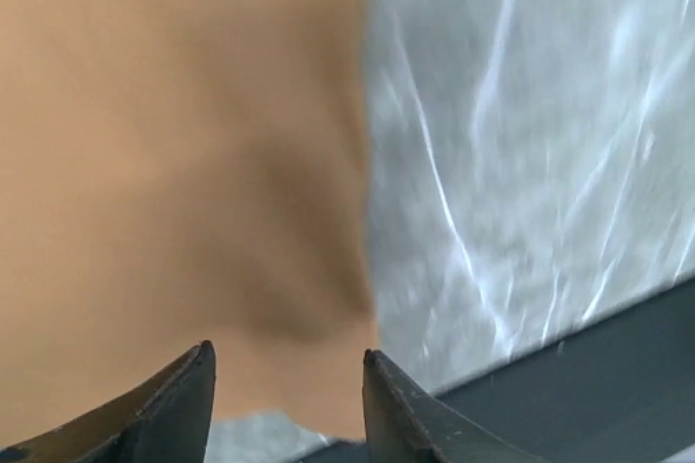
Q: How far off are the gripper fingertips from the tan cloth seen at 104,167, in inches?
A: 3.1 inches
